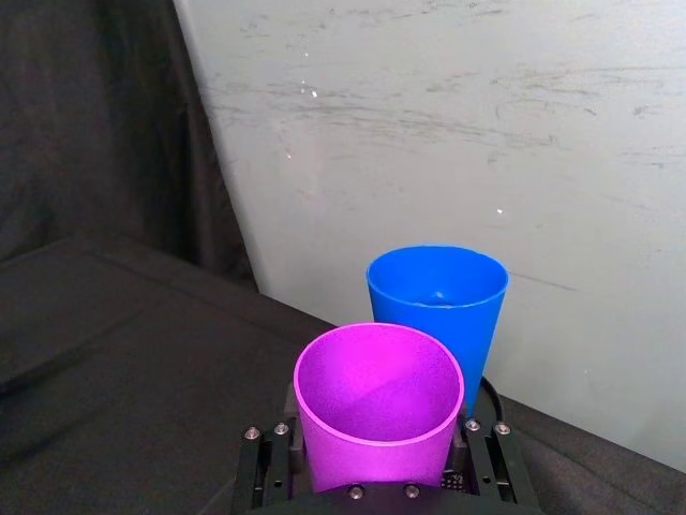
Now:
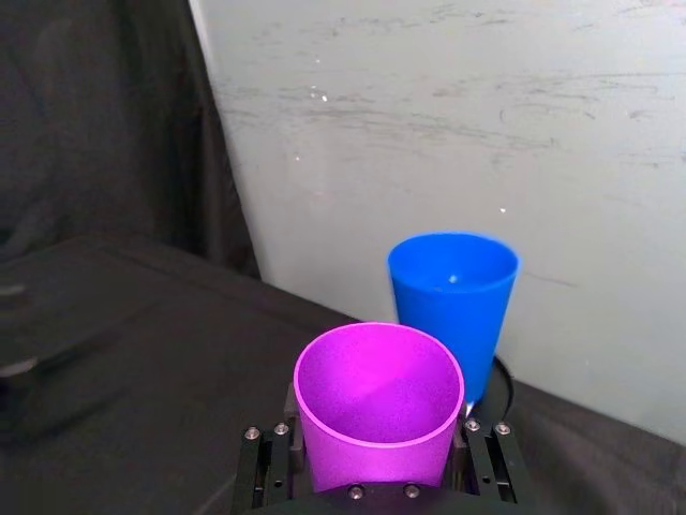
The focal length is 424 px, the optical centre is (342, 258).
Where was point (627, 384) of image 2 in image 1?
[629, 391]
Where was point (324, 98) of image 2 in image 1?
[314, 93]
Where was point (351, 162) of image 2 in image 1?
[342, 160]
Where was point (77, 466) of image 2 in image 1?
[41, 496]
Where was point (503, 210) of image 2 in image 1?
[500, 211]
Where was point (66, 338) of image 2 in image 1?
[42, 351]
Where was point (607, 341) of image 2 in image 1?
[608, 347]
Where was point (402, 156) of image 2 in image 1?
[395, 154]
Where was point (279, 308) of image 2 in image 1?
[263, 318]
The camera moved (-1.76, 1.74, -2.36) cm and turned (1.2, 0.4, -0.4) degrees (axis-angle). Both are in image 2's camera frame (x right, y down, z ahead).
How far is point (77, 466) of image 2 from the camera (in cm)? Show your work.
Match in image 1: (41, 496)
Lens distortion: small
Without the rotation = (41, 496) rotated by (-1.2, -0.4, 0.4) degrees = (31, 507)
Disparity in x = 31 - 77 = -46 px
Pixels from centre = 31 - 342 = -311 px
Depth = (focal length × move right - pixels from centre × move ahead) / disparity = (424 × (-1.76) - (-311) × (-2.36)) / (-46) = (-746.24 - 733.96) / (-46) = -1480.2 / (-46) = 32.2 cm
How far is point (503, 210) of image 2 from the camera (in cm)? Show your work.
Match in image 1: (500, 211)
Lens distortion: small
Without the rotation = (500, 211) rotated by (-1.2, -0.4, 0.4) degrees = (497, 221)
Disparity in y = 221 - 210 = 11 px
Pixels from centre = 221 - 258 = -37 px
Depth = (focal length × move down - pixels from centre × move ahead) / disparity = (424 × 1.74 - (-37) × (-2.36)) / 11 = (737.76 - 87.32) / 11 = 650.44 / 11 = 59.1 cm
